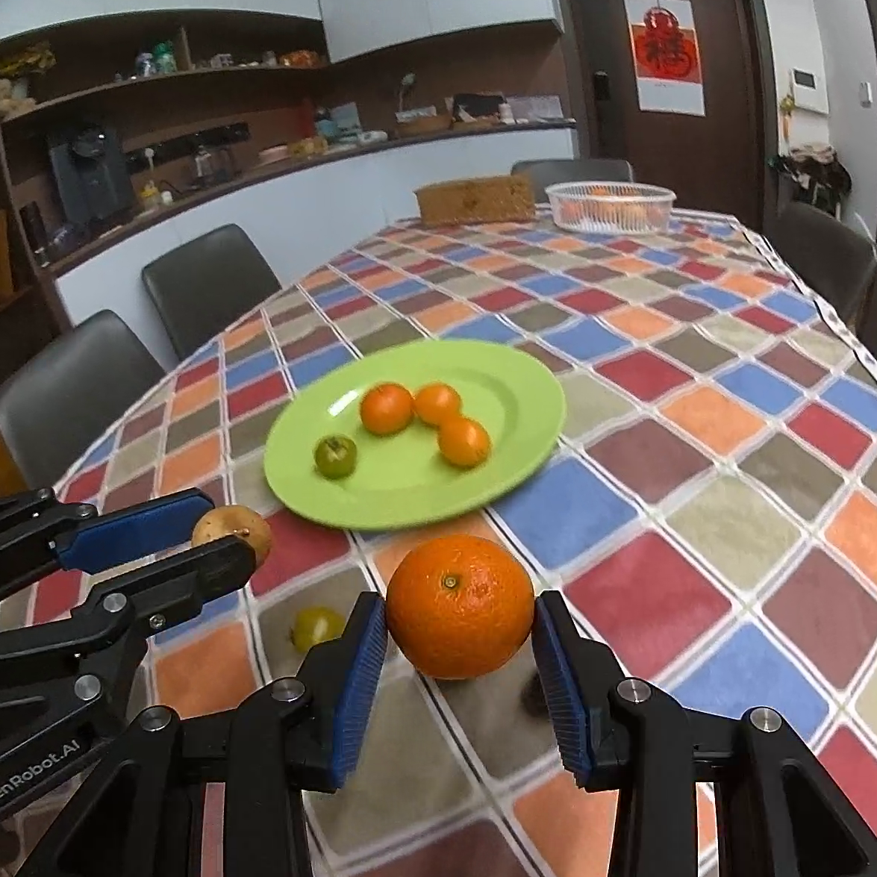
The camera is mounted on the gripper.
Q: A laser rangefinder at the camera fires one pulse that strikes both the green tomato near (317, 623) and the large orange near (458, 596). Does the reflection off the green tomato near (317, 623) come back earlier?
A: no
Q: If tape were laid horizontally from the left edge of the picture, which would it reach using less tape, the green tomato near (317, 623) or the large orange near (458, 596)?
A: the green tomato
